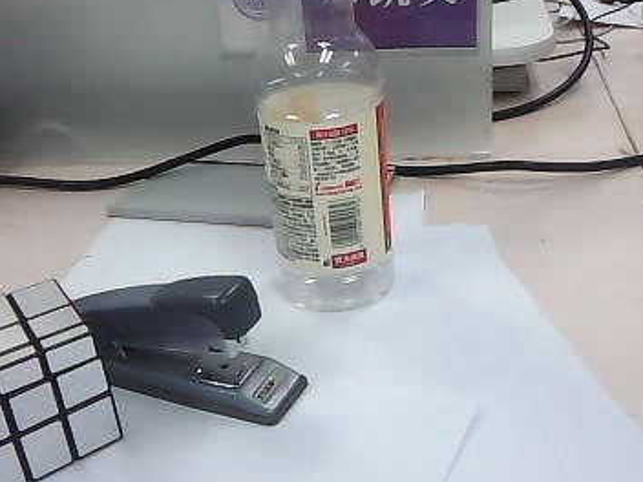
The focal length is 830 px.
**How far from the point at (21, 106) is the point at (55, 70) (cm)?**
4.5

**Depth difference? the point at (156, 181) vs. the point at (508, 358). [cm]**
21.5

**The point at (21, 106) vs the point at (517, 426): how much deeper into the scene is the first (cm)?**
30.1

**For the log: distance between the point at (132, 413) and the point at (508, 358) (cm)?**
17.5

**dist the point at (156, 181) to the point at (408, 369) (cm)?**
28.7

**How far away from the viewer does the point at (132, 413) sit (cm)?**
38.0

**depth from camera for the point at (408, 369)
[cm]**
39.0

